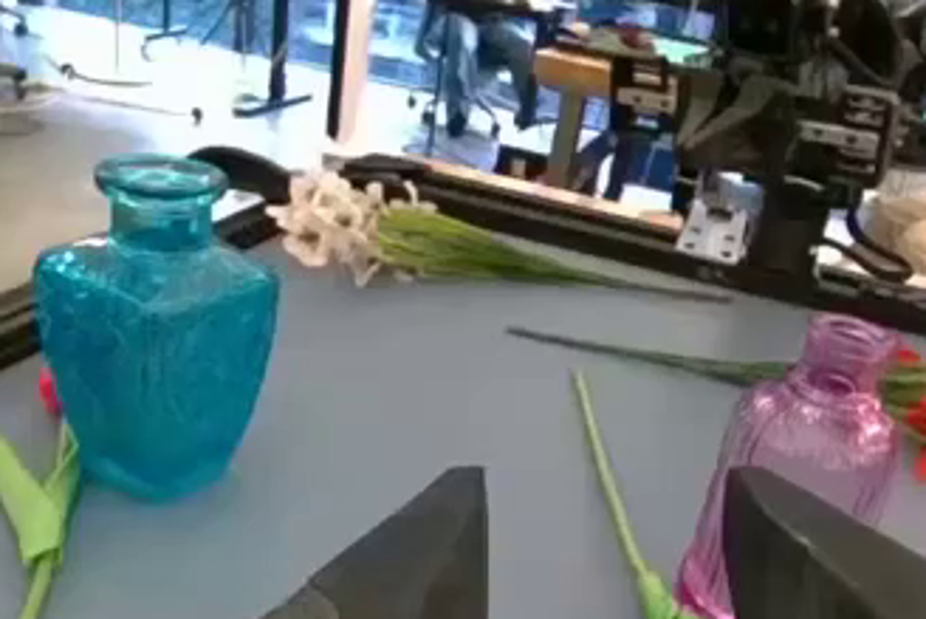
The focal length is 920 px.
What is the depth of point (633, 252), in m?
0.751
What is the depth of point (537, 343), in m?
0.577
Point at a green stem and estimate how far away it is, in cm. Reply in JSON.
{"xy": [46, 561], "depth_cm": 32.5}
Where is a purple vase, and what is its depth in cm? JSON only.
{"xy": [811, 431], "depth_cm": 29.9}
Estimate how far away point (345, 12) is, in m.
3.706
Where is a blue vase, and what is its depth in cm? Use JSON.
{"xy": [153, 298], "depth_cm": 32.5}
